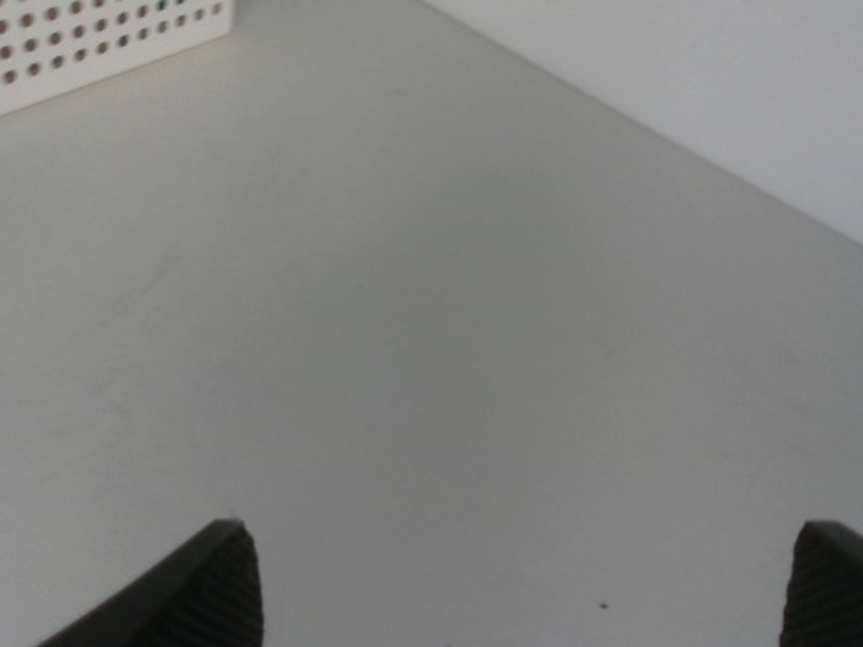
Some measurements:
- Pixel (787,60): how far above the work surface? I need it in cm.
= 8.3
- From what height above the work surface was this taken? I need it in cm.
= 34.0
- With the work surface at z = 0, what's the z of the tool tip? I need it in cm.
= 23.5
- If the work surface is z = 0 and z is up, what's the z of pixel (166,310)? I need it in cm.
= 0.0
